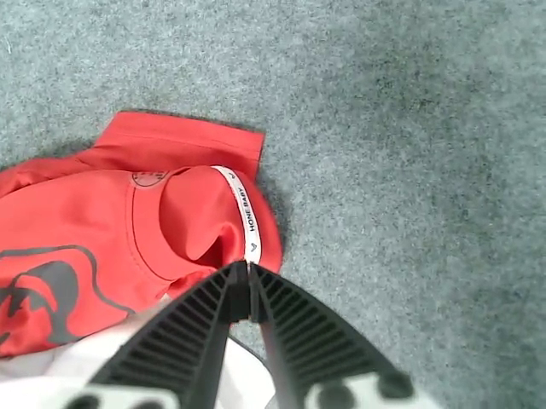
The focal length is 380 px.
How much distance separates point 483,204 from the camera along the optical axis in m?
0.238

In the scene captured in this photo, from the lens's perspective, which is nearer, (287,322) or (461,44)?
(287,322)

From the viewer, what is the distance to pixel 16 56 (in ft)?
0.909

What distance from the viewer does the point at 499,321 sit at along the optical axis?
0.792ft

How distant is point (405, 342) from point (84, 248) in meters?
0.206

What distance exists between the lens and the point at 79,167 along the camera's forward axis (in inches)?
9.44

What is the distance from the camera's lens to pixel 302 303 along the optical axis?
10.5cm

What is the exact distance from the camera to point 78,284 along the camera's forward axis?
226mm

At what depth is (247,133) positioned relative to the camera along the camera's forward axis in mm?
250

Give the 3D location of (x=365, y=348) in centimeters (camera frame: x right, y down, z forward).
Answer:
(2.1, 3.2, 8.6)

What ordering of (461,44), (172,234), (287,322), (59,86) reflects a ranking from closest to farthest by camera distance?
(287,322), (172,234), (461,44), (59,86)

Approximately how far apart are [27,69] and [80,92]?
1.76 inches

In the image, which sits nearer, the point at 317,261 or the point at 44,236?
the point at 44,236

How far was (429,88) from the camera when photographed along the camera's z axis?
0.786 ft

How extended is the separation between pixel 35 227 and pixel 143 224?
6.4 centimetres

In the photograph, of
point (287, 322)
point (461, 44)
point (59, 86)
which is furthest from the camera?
point (59, 86)

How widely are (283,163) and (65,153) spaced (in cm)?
15.7

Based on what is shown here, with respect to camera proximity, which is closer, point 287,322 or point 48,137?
point 287,322

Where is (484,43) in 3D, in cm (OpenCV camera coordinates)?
(12.9, -9.8, 23.4)

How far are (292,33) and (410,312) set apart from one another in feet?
0.640

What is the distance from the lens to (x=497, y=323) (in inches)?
9.51

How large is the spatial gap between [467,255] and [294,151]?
0.415 ft

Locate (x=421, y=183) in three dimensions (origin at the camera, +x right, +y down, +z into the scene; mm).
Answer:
(94, -14, 243)
